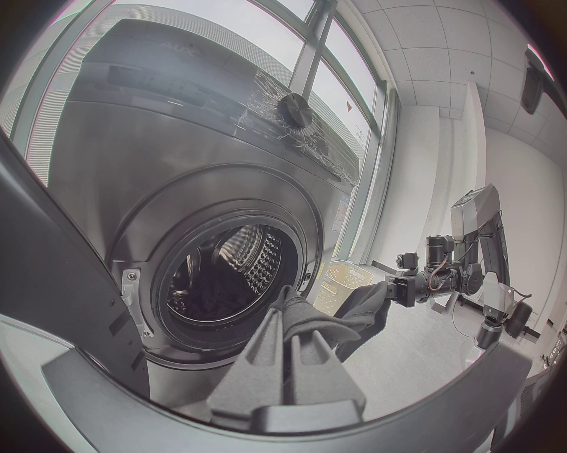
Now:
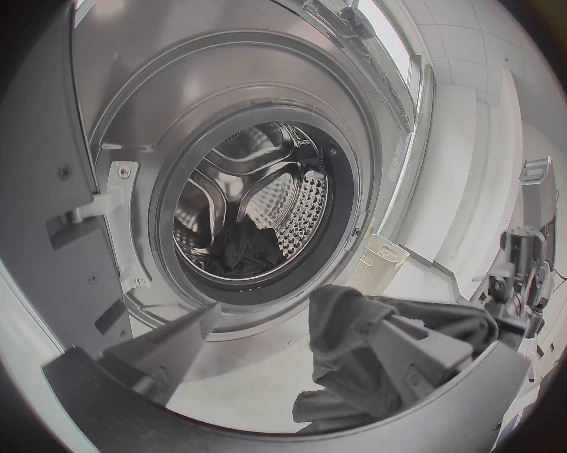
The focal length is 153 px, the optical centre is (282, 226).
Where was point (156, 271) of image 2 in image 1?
[158, 327]
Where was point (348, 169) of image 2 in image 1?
[290, 239]
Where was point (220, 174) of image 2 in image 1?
hidden
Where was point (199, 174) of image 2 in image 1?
hidden
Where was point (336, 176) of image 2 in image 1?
[284, 240]
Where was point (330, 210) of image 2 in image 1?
[284, 262]
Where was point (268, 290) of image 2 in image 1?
[238, 328]
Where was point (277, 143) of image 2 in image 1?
hidden
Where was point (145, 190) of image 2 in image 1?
[145, 283]
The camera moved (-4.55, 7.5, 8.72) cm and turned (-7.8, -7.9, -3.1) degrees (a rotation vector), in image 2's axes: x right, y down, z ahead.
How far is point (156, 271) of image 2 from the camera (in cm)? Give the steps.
Match in image 1: (158, 327)
Lens distortion: too large to triangulate
Depth: about 12.6 cm
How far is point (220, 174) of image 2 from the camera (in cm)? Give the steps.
Match in image 1: hidden, so can't triangulate
Depth: about 37.5 cm
